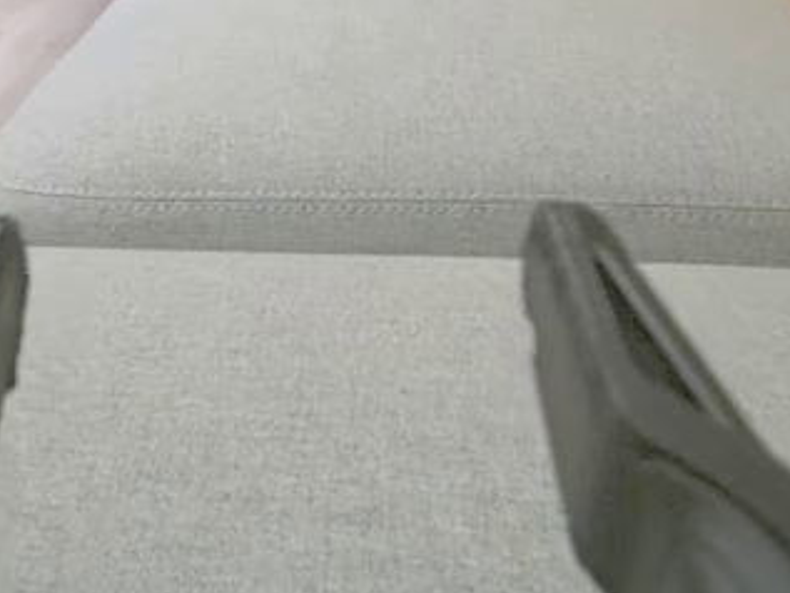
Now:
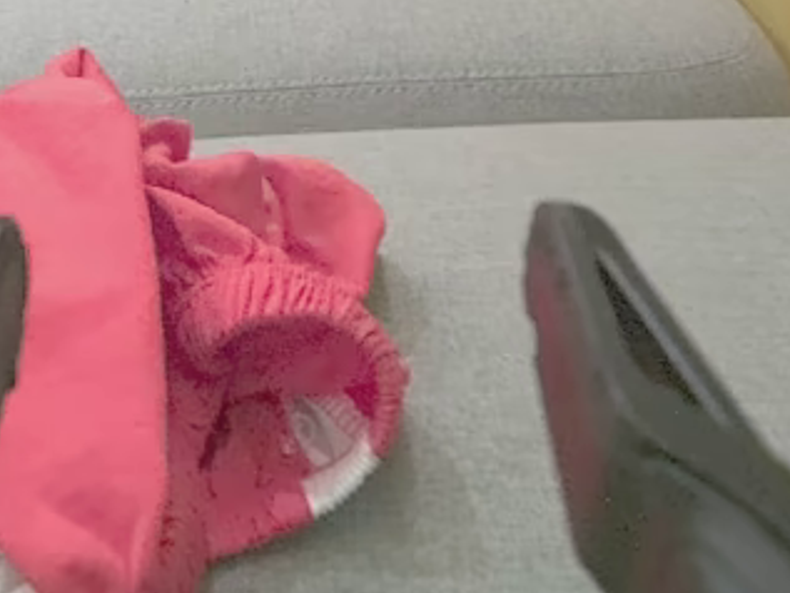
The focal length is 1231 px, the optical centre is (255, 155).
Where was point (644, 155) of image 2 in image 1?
out of view
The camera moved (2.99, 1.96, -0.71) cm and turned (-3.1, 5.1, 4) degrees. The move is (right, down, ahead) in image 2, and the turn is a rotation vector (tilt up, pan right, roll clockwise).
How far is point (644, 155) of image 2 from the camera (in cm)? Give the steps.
Match in image 1: out of view, so can't triangulate
Depth: about 44.5 cm
